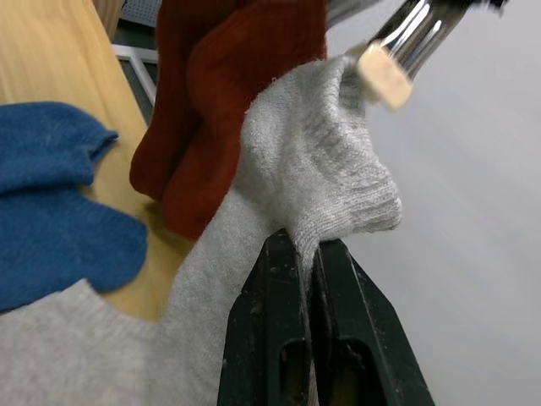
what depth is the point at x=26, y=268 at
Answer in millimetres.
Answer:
208 millimetres
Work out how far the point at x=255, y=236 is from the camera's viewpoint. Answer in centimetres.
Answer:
10.5 centimetres
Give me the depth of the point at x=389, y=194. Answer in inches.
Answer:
3.2 inches
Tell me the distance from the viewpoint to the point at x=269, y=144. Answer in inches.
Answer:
4.2 inches
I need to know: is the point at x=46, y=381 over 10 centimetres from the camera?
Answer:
yes
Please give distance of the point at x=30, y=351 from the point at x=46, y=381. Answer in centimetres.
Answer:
1.9 centimetres
